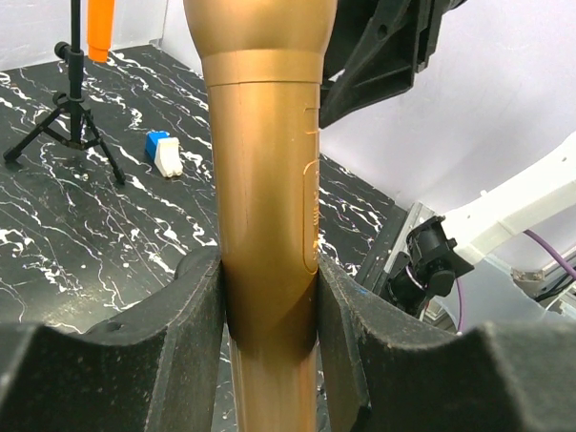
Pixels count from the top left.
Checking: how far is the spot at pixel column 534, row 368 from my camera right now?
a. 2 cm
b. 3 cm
b
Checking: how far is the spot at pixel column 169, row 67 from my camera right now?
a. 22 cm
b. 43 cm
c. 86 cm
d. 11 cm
c
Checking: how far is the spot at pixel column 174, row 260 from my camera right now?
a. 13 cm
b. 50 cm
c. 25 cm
b
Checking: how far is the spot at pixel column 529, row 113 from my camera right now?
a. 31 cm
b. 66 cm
b
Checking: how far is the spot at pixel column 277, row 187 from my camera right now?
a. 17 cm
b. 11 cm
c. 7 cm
b
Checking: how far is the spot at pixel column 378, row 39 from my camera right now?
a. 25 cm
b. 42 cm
a
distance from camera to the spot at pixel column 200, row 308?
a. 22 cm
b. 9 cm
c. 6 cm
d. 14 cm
b
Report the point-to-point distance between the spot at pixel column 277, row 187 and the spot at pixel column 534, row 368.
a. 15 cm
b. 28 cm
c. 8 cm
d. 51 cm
c
